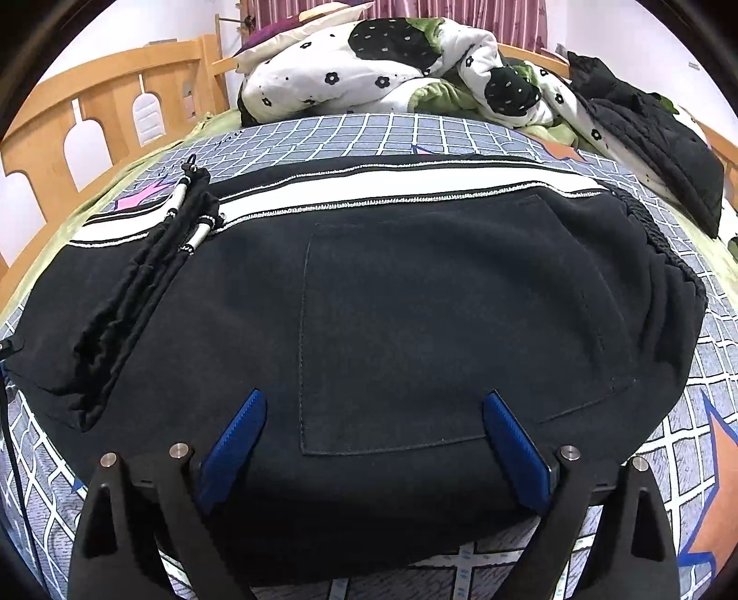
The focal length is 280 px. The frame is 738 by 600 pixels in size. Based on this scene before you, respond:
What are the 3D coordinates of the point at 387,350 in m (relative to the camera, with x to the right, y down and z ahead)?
(0.005, 0.015, 0.119)

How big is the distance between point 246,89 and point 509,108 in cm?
55.5

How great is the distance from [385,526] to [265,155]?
420mm

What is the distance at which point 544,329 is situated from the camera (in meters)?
0.120

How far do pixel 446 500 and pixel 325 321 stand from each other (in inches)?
3.57

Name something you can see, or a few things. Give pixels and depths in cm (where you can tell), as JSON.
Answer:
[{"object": "back pocket", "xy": [442, 323], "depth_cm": 12.5}, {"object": "drawstring", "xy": [139, 282], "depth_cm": 12.7}, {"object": "black pants", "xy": [415, 277], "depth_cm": 13.8}, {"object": "bed", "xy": [692, 405]}]

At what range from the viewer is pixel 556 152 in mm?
376

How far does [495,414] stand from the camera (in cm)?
9.4

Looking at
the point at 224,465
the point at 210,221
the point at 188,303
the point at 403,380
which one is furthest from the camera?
the point at 210,221

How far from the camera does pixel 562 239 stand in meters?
0.143

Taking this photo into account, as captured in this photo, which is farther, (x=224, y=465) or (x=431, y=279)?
(x=431, y=279)

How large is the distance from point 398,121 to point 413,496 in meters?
0.491

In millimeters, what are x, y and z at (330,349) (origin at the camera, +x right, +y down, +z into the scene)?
(-19, 15, 121)

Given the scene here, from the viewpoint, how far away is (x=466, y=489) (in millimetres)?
82

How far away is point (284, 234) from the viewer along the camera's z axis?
0.557 ft

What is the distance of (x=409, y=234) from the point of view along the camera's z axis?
0.518 ft

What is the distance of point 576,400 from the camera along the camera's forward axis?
0.324 ft

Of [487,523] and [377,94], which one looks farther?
[377,94]
